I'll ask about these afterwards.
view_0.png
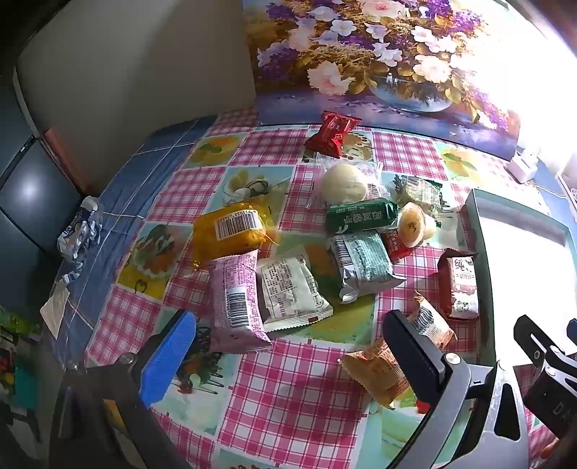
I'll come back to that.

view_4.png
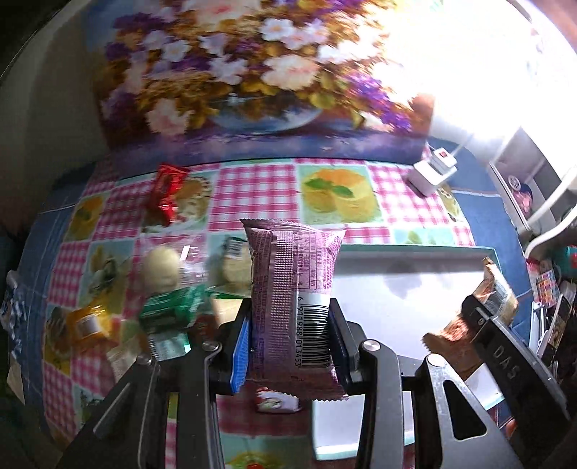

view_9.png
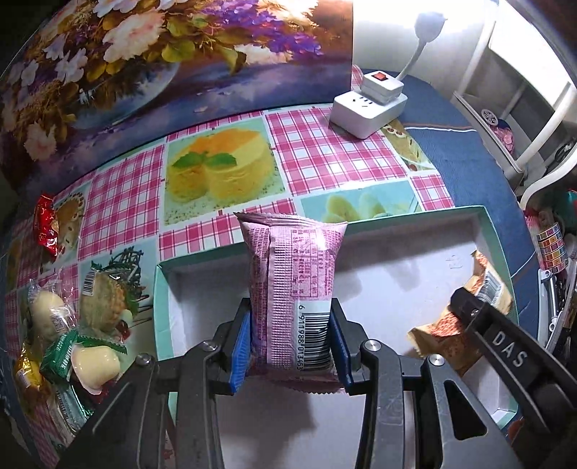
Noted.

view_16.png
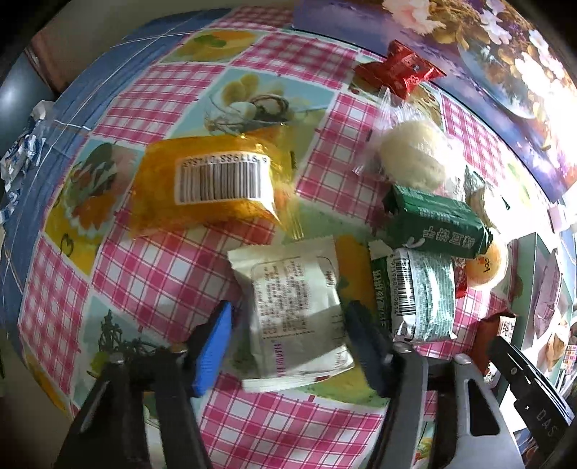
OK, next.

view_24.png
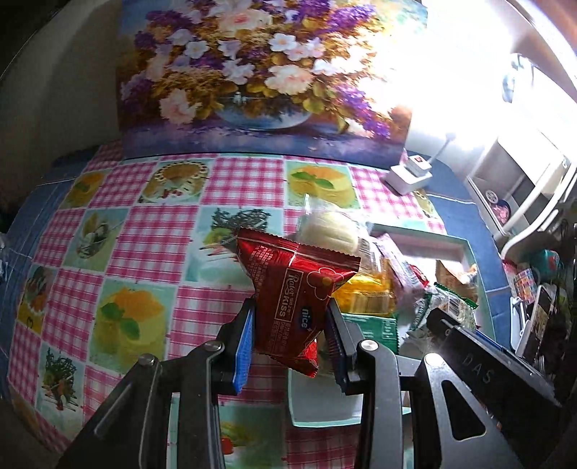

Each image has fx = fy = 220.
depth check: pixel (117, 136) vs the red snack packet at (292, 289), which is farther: Pixel (117, 136)
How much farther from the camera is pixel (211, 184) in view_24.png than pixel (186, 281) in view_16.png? 7.9 in
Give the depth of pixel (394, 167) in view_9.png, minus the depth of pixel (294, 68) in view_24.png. -3.2 in
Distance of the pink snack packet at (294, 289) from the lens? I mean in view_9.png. 3.9 in
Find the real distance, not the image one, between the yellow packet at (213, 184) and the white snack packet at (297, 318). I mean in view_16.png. 3.2 in
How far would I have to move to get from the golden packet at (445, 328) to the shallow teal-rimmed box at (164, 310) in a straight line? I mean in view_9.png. 7.7 in
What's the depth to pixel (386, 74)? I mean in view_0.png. 11.1 in
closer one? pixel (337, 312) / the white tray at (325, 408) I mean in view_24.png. Pixel (337, 312)
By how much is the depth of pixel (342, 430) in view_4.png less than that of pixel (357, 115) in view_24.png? 6.5 in
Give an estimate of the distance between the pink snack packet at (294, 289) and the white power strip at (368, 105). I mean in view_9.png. 8.4 in
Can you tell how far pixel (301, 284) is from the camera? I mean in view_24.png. 4.5 in
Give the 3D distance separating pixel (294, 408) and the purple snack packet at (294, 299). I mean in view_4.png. 5.8 in
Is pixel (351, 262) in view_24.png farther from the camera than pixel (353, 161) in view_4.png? No
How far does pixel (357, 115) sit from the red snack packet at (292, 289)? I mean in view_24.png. 14.4 in
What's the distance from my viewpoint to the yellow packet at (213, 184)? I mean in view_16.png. 3.9 in
